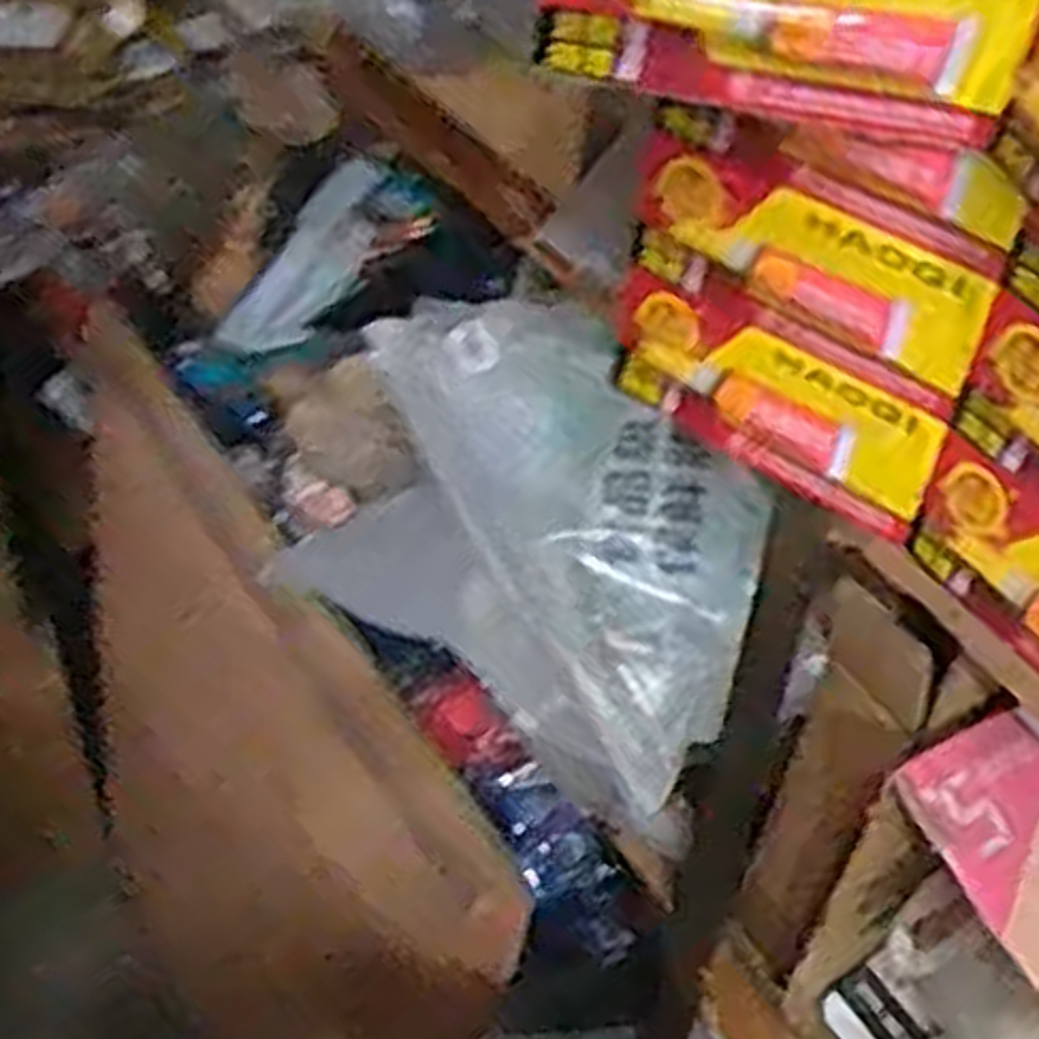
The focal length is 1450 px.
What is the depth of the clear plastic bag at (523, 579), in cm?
71.5
